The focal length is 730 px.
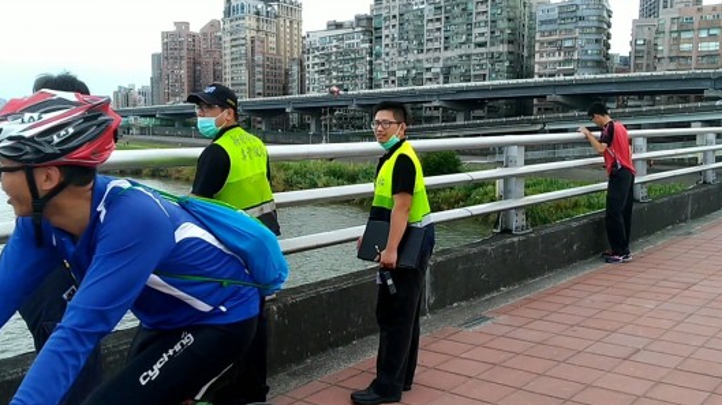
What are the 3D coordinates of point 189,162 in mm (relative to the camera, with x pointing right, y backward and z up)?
(-916, -3889, 211)

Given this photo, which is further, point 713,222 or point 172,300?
point 713,222

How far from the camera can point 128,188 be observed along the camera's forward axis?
1.97m

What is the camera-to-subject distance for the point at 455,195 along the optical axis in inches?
1090

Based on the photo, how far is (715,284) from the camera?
6.45m

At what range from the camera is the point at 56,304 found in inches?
102

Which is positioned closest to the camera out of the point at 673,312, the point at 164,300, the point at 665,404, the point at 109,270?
the point at 109,270

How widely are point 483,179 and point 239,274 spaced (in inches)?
155

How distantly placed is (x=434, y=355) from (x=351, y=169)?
2133 centimetres

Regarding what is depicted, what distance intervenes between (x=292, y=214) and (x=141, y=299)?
15082 millimetres

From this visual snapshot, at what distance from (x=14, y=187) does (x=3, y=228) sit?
1.37 meters

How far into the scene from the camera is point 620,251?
7.45 metres

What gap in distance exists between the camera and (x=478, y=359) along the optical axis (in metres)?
4.47

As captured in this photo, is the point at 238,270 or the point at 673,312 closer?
the point at 238,270

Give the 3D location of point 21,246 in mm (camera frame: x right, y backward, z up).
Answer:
(-960, -2061, -123)

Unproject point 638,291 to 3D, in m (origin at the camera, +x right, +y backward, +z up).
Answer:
(2.35, -6.21, -0.75)

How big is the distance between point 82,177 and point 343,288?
2855mm

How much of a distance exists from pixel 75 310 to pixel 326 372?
2621mm

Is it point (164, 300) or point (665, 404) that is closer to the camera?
point (164, 300)

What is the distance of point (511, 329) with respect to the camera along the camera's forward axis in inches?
201

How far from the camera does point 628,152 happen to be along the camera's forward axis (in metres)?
7.63

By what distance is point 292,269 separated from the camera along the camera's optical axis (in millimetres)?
14473

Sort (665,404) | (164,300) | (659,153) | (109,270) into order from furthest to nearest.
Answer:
(659,153), (665,404), (164,300), (109,270)
